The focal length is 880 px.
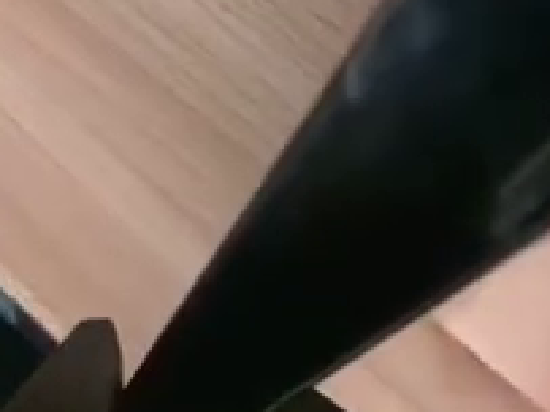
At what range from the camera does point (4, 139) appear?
1.421 feet

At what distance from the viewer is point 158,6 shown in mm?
347

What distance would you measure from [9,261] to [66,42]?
15.7 cm

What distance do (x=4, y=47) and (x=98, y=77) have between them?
5.7 cm

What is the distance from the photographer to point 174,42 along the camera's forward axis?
0.352 m

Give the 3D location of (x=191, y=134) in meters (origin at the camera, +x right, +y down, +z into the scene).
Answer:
(-0.036, -0.030, 0.370)

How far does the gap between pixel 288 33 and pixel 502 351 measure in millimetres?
142

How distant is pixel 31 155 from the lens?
42.8 cm

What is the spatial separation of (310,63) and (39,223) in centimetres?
19.5

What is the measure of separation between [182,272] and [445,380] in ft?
0.402

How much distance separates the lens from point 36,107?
410mm

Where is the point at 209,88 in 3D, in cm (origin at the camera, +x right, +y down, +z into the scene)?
(-2.7, -4.7, 35.3)

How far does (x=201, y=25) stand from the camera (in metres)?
0.341

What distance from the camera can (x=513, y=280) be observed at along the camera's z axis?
1.096 feet

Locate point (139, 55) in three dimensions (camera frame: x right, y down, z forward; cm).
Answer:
(-5.7, -6.3, 36.4)

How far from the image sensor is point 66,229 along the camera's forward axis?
0.442 m

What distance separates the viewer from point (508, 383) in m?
0.357
